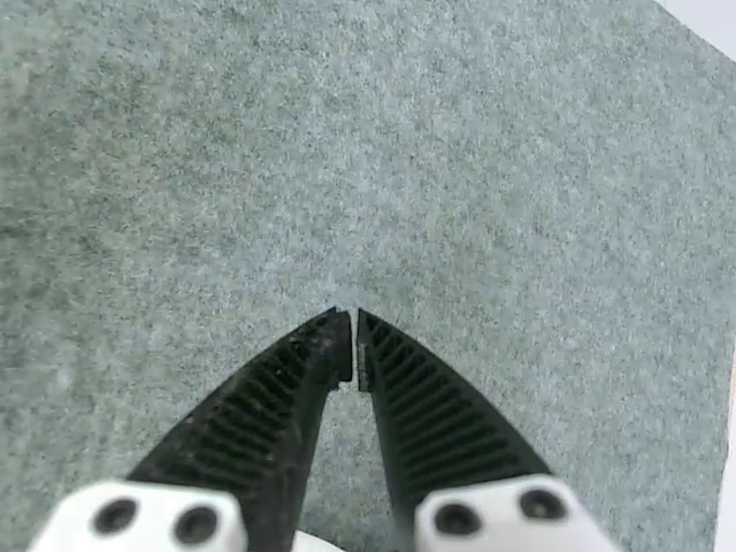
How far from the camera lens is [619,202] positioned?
0.34m

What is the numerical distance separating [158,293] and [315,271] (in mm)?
69

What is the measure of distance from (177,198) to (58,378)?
3.24 inches

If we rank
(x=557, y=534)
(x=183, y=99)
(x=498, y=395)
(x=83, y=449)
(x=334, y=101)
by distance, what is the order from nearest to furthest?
(x=557, y=534) < (x=83, y=449) < (x=183, y=99) < (x=334, y=101) < (x=498, y=395)

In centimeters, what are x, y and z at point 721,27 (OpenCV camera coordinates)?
(29.0, -19.5, 41.7)

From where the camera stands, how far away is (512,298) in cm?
29.7

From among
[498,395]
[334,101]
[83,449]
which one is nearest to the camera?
[83,449]

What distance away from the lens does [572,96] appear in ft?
1.08

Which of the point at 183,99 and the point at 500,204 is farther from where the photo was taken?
the point at 500,204

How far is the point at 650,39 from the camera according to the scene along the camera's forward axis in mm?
365

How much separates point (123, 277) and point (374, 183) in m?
0.12

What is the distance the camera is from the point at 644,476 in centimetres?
33.7

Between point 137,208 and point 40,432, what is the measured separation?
0.09m

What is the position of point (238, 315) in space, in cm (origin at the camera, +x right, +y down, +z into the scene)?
(-5.3, 2.0, 22.6)

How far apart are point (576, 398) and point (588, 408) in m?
0.01

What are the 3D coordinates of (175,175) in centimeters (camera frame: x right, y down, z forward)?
(-7.7, -3.9, 21.7)

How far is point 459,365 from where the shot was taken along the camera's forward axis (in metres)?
0.28

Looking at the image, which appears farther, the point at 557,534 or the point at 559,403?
the point at 559,403

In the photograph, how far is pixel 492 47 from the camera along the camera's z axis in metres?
0.30

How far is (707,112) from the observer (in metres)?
0.39

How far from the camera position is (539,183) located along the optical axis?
312 mm

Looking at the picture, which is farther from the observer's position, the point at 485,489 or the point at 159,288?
the point at 159,288

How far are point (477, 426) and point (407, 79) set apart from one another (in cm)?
22.1
